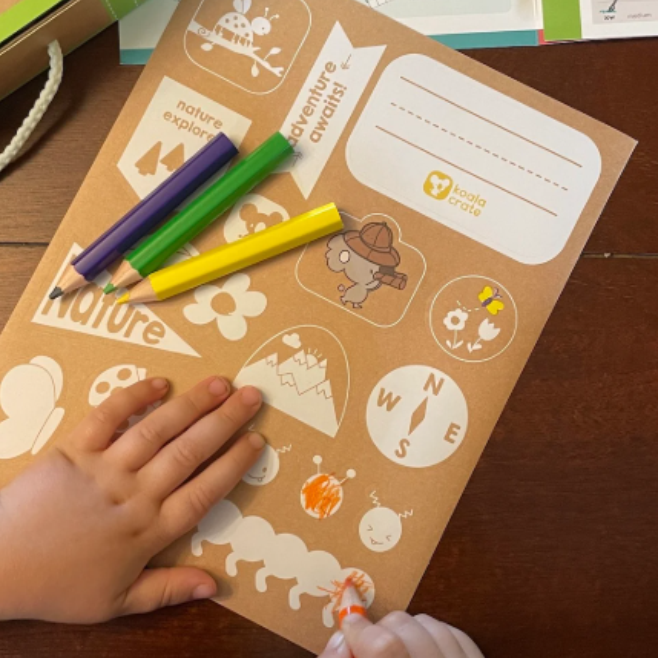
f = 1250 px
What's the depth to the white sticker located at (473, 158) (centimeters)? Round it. about 46 cm
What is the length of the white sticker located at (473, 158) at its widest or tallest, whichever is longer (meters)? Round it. about 0.09 m
